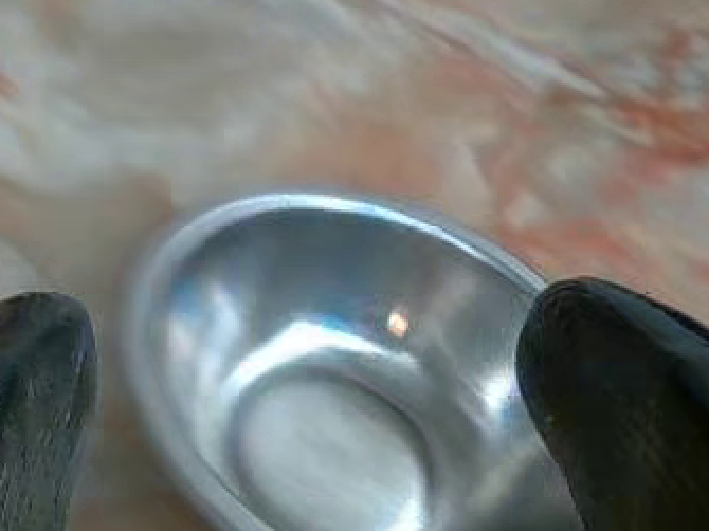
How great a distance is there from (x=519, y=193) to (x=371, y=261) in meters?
0.138

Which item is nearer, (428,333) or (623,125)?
(428,333)

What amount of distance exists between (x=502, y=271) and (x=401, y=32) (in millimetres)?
240

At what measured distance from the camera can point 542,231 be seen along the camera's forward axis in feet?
1.107

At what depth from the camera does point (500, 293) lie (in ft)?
0.770

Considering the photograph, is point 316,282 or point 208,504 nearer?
point 208,504

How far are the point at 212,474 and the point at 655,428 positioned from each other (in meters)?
0.102

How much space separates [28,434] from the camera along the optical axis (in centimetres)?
7.2

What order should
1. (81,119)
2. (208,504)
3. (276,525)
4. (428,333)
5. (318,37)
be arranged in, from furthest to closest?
(318,37) → (81,119) → (428,333) → (276,525) → (208,504)

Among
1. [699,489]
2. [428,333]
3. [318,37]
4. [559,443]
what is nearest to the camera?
[699,489]

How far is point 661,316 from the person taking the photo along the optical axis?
9.1 cm

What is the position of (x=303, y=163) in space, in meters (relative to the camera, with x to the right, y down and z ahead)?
(-0.019, -0.037, 0.320)

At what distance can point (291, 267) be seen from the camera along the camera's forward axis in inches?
8.96

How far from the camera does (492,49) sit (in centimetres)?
46.4

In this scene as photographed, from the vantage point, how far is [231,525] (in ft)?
0.511

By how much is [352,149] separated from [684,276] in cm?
13.6

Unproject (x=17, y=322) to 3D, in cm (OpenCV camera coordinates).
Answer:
(-3.4, 0.6, 8.4)

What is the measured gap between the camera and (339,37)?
1.364 ft

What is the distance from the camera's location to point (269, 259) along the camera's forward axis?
0.732ft

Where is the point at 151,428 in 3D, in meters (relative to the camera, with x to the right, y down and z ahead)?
(-0.040, 0.032, 0.165)

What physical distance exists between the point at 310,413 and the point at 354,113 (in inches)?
6.77

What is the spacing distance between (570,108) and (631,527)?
1.237 ft

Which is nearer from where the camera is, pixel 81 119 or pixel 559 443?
pixel 559 443
